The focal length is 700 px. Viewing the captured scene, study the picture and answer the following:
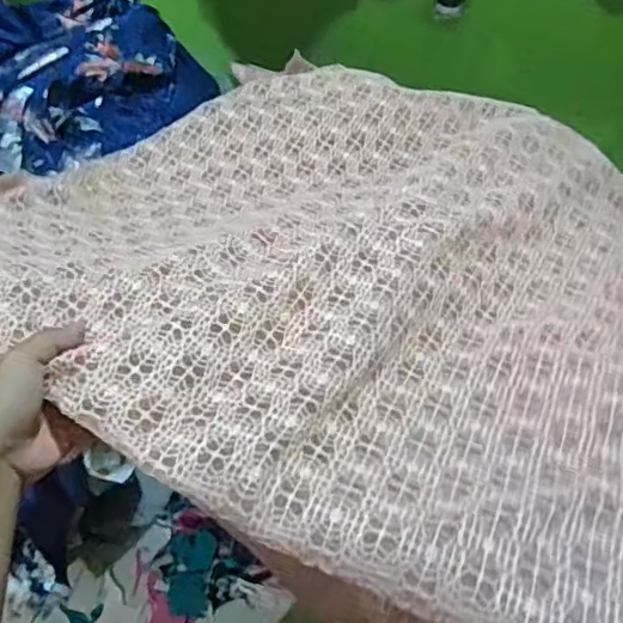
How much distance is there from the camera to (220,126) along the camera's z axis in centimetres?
73.7

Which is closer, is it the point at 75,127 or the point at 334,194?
the point at 334,194

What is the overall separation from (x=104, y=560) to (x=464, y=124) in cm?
98.2

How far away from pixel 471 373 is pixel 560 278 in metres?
0.170

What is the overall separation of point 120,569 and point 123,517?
125 millimetres

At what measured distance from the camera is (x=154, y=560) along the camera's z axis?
1.291 meters

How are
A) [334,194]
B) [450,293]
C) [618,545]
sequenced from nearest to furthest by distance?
[618,545], [450,293], [334,194]

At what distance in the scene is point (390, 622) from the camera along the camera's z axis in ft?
1.501

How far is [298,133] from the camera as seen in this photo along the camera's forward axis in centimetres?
73.5

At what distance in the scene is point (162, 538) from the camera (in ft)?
4.279

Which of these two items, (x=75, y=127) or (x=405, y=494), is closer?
(x=405, y=494)

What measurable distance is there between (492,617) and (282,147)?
500mm

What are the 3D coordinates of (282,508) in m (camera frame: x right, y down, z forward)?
(-0.017, 0.107, 0.396)

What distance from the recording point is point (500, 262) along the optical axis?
2.011 ft

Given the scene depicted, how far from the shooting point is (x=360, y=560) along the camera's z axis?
1.252ft

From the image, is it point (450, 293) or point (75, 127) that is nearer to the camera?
point (450, 293)

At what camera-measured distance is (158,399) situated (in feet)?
1.404

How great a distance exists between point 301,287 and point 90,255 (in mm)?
166

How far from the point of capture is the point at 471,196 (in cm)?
64.3

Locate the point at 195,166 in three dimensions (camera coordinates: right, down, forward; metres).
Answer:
(-0.122, -0.152, 0.716)

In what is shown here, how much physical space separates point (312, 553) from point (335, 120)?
1.605ft

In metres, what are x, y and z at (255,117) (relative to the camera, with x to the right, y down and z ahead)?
(-0.062, -0.210, 0.741)

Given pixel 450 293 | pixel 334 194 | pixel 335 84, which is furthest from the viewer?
pixel 335 84
